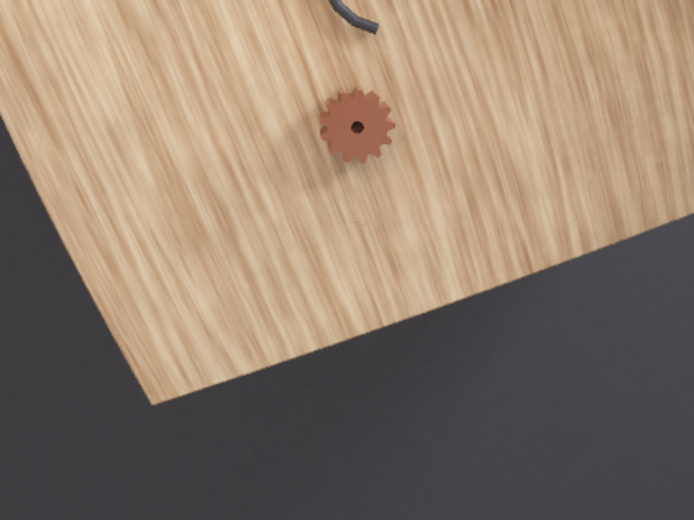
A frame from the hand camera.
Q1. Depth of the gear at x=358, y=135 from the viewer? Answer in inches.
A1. 15.2

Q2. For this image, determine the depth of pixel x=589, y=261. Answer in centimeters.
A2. 113.4

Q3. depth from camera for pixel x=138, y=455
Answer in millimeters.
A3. 1223

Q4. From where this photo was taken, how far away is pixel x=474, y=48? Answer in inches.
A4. 15.5

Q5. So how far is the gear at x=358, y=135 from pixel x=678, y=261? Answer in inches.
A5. 38.0

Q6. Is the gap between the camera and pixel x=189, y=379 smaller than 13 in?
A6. nope

